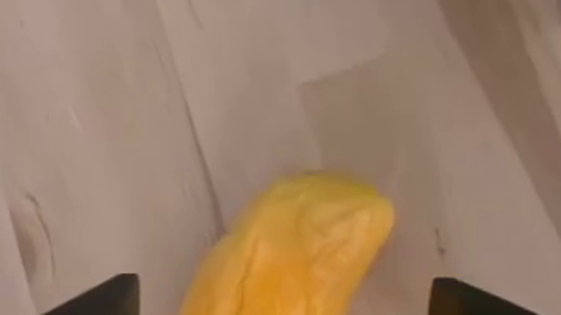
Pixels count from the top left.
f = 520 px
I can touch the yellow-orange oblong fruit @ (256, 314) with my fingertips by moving 7 millimeters to the left, 38 millimeters down and 52 millimeters forward.
